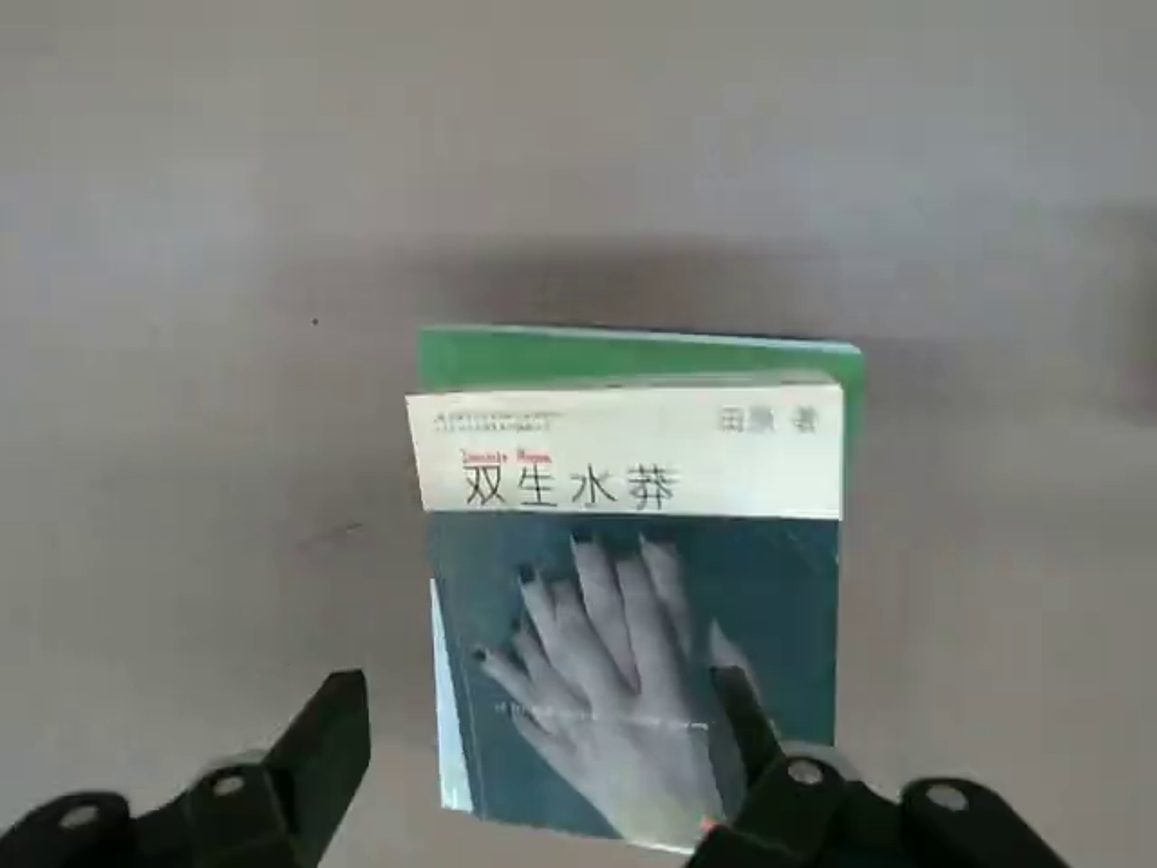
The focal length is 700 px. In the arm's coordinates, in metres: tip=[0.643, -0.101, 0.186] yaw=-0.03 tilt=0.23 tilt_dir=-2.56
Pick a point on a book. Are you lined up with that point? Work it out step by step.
Book: at (680, 452)
Going straight down, the gripper lands at: (619, 501)
Offset right in the picture ≈ 0.023 m
Offset up in the picture ≈ 0.021 m
Picture right, in the arm's axes = (cos(yaw), sin(yaw)) = (cos(-0.03), sin(-0.03)) = (1.000, -0.030)
Picture up, in the arm's axes = (-sin(yaw), cos(yaw)) = (0.030, 1.000)
Move = offset right × picture right + offset up × picture up = 0.023 × (1.000, -0.030) + 0.021 × (0.030, 1.000) = (0.024, 0.020) m
New position = tip + move = (0.643, -0.101) + (0.024, 0.020) = (0.667, -0.081) m
Distance to move = √(0.024² + 0.020²) = 0.031 m
Lined up (within 0.02 m)? 0.031 ≥ 0.02, so no
